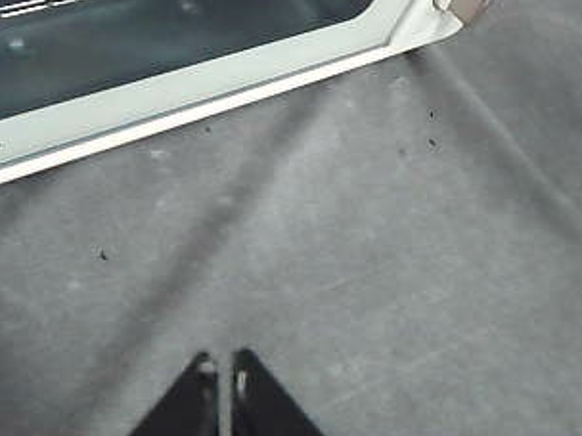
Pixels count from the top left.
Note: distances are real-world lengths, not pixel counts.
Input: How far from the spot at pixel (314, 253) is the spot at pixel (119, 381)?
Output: 12.4 cm
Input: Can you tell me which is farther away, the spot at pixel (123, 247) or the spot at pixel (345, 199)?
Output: the spot at pixel (345, 199)
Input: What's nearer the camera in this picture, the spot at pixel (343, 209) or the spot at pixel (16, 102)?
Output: the spot at pixel (16, 102)
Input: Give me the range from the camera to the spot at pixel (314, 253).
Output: 44.5 cm
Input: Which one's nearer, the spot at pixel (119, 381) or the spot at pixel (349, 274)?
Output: the spot at pixel (119, 381)
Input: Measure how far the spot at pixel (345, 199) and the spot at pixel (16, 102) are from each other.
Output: 19.4 cm
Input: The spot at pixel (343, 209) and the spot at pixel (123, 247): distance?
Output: 12.4 cm
